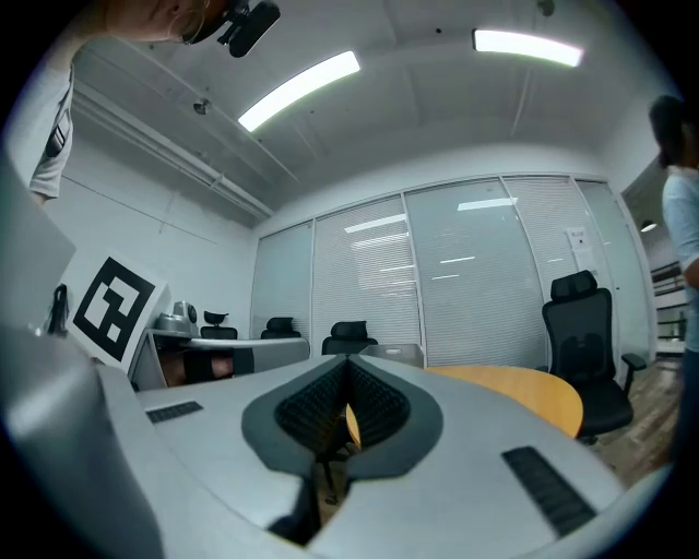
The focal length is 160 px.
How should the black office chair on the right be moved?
Hold the backrest and roll it gently.

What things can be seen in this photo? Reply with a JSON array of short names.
["gripper jaws", "office chairs", "tables", "black and white square marker", "glass partition with blinds", "ceiling lights", "pipes", "people"]

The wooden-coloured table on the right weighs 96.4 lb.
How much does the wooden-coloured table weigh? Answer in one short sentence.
The wooden-coloured table weighs 96.4 lb.

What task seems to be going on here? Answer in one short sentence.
No clear task is visible, but a gripper is being held or tested in an office with people nearby.

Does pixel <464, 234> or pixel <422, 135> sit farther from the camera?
It's pixel <422, 135>.

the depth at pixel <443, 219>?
Depth: 136cm.

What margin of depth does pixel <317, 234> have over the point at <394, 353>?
My estimate is 110cm.

